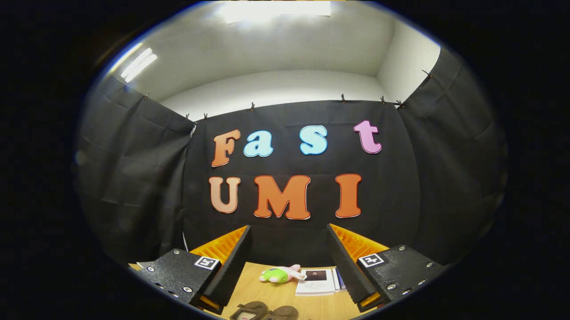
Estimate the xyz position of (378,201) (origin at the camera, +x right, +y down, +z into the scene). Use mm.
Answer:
(574, 264, 787)

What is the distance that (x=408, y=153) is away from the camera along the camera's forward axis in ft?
2.780

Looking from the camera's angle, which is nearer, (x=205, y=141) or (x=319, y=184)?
(x=319, y=184)

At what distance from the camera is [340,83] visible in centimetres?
207.0

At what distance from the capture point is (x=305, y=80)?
213.6 centimetres

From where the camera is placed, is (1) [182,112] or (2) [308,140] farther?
(1) [182,112]

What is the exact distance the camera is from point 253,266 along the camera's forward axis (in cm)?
67.5

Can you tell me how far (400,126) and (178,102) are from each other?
392.8cm

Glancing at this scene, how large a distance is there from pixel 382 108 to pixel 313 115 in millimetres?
680

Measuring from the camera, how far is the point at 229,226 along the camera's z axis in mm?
925

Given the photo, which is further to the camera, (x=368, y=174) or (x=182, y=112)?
(x=182, y=112)

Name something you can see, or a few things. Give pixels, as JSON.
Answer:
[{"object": "white booklet", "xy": [317, 281]}, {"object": "wooden table", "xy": [254, 290]}]

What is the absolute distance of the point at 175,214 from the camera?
909mm

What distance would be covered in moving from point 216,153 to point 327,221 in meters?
1.082

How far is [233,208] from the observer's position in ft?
3.178

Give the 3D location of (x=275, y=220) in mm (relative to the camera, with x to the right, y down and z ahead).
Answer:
(-86, 407, 880)

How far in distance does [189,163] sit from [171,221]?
0.661 metres

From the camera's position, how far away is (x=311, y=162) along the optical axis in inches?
38.24
